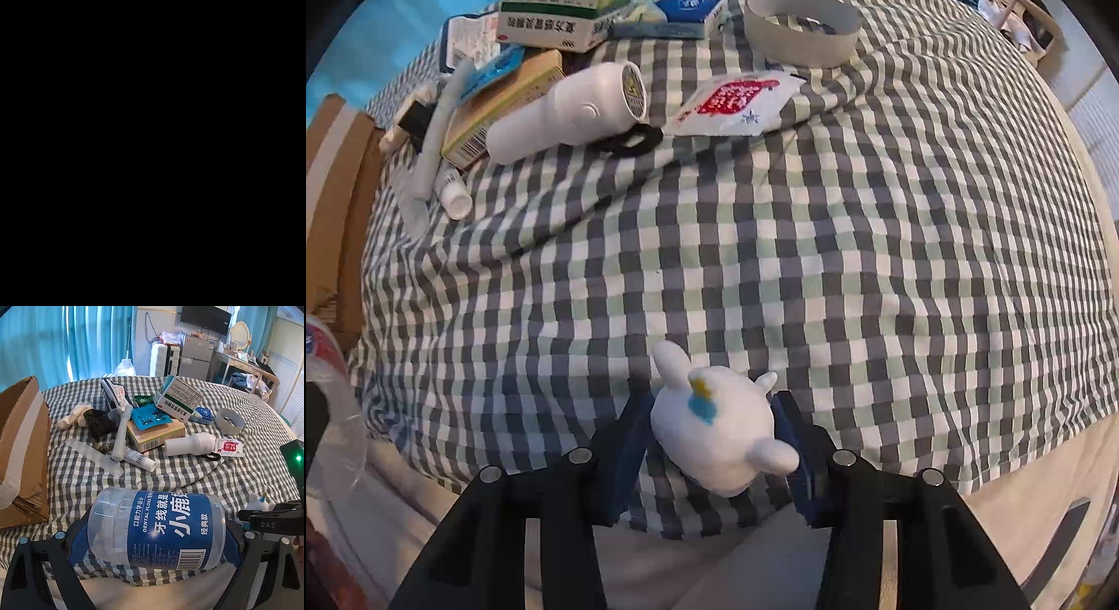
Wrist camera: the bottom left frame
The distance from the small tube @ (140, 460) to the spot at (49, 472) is 17.7 cm.
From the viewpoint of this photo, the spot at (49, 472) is 22.2 cm away.
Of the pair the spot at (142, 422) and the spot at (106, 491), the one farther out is the spot at (142, 422).
